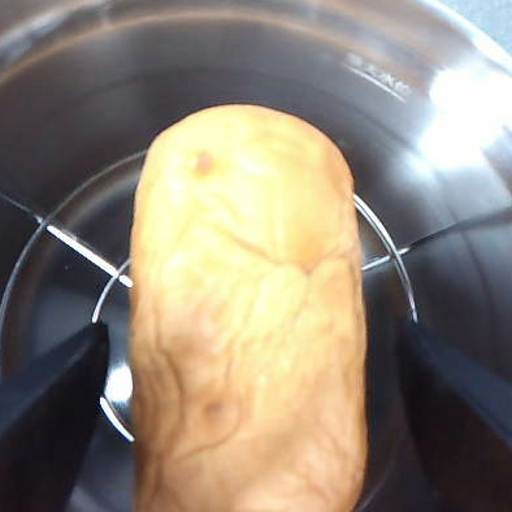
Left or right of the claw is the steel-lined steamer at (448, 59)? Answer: Right.
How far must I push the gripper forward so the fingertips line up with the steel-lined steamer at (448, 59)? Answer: 9 millimetres.
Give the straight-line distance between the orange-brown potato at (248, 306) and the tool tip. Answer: 24 millimetres.
